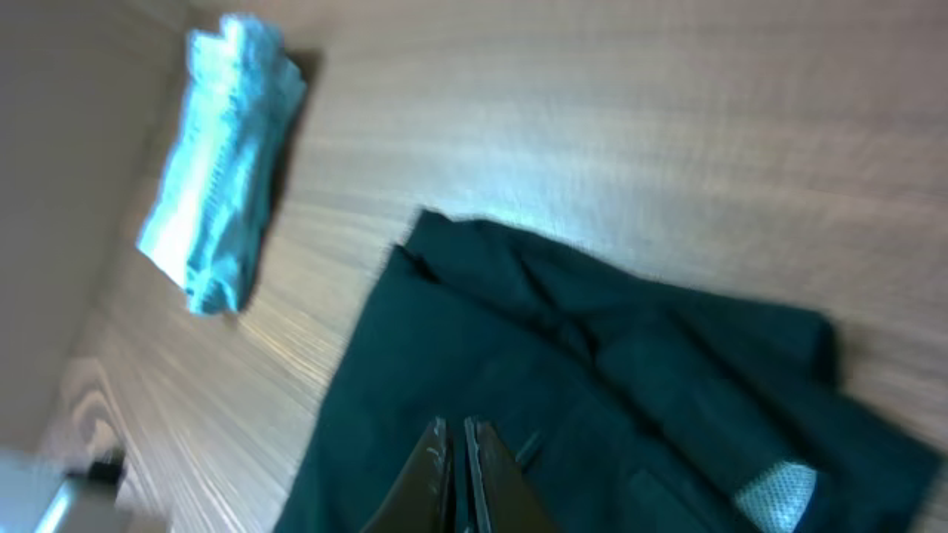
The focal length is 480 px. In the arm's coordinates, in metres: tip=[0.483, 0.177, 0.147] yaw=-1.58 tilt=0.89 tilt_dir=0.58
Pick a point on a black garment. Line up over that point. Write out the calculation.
Black garment: at (667, 382)
Going straight down, the gripper lands at: (656, 421)
Offset right in the image ≈ 0.007 m
Offset up in the image ≈ 0.016 m
Image right, in the arm's axes = (cos(yaw), sin(yaw)) = (cos(-1.58), sin(-1.58)) = (-0.009, -1.000)
Image up, in the arm's axes = (-sin(yaw), cos(yaw)) = (1.000, -0.009)
Move = offset right · image right + offset up · image up = 0.007 · (-0.009, -1.000) + 0.016 · (1.000, -0.009) = (0.016, -0.007) m
New position = tip + move = (0.483, 0.177) + (0.016, -0.007) = (0.499, 0.170) m
Distance to move = √(0.016² + (-0.007)²) = 0.017 m
Already lined up (within 0.02 m)? 0.017 < 0.02, so yes
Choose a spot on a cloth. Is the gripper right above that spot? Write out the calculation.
Cloth: at (205, 224)
Going straight down, the gripper lands at: (656, 421)
Offset right in the image ≈ -0.394 m
Offset up in the image ≈ 0.167 m
Image right, in the arm's axes = (cos(yaw), sin(yaw)) = (cos(-1.58), sin(-1.58)) = (-0.009, -1.000)
Image up, in the arm's axes = (-sin(yaw), cos(yaw)) = (1.000, -0.009)
Move = offset right · image right + offset up · image up = -0.394 · (-0.009, -1.000) + 0.167 · (1.000, -0.009) = (0.171, 0.392) m
New position = tip + move = (0.483, 0.177) + (0.171, 0.392) = (0.654, 0.569) m
Distance to move = √(0.171² + 0.392²) = 0.428 m
Lined up (within 0.02 m)? 0.428 ≥ 0.02, so no
